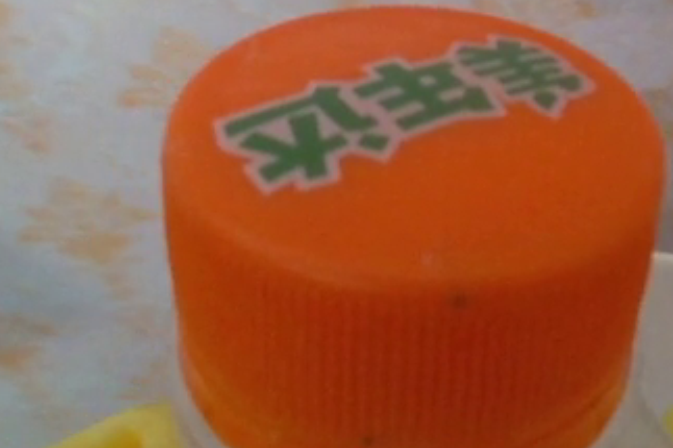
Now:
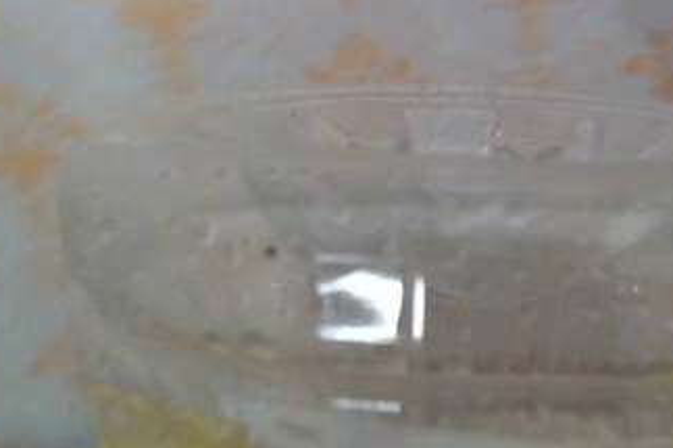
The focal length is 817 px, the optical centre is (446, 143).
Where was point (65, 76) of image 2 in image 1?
out of view
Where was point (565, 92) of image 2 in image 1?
out of view
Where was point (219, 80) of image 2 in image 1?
out of view
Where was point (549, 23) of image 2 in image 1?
out of view
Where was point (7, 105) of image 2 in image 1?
out of view
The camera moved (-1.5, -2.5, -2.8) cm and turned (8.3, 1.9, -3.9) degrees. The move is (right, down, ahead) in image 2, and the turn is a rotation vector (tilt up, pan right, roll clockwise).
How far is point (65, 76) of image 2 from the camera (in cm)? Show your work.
Match in image 1: out of view, so can't triangulate
Estimated depth ≈ 32.0 cm
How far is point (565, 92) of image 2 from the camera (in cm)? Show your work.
Match in image 1: out of view, so can't triangulate
Estimated depth ≈ 34.8 cm
